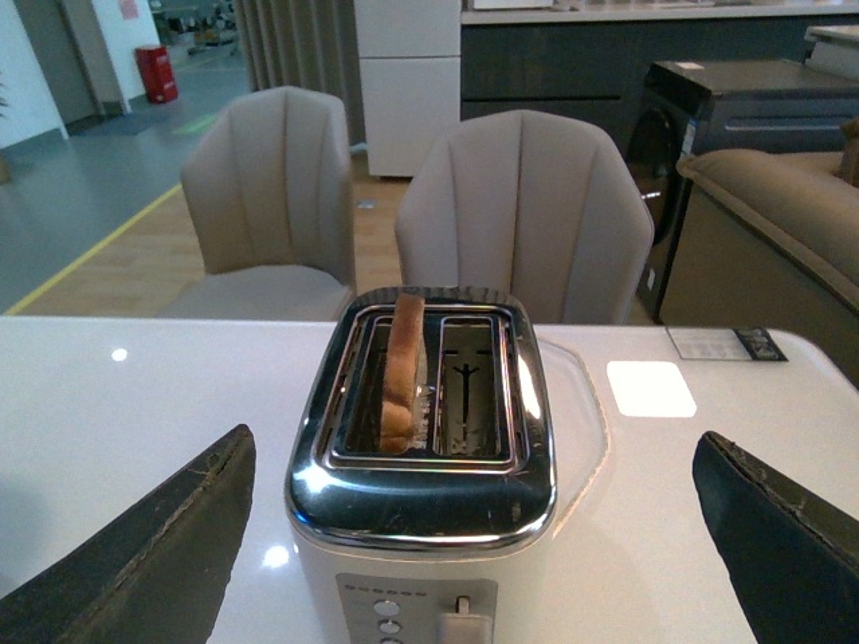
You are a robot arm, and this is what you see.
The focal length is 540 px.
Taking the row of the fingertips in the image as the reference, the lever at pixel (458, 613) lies below it.
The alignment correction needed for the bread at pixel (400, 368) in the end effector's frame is 3 cm left and 11 cm down.
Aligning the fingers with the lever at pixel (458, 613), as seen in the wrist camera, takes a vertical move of 21 cm down.
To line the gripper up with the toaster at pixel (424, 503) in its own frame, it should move 1 cm left and 15 cm down.
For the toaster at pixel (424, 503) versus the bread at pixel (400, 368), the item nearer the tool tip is the toaster.
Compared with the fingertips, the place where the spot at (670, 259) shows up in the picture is higher.
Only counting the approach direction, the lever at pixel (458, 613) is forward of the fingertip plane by 10 cm.
